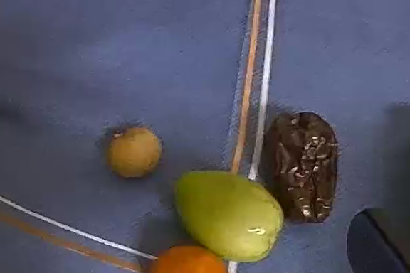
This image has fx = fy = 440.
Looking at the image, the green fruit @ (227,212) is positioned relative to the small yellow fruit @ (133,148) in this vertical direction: down.
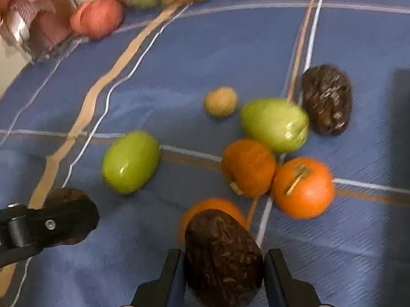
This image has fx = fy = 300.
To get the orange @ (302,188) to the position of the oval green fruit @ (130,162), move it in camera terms 108mm left, 17mm up and 53mm forward.
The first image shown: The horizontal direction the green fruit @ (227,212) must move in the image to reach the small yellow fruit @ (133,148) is left.
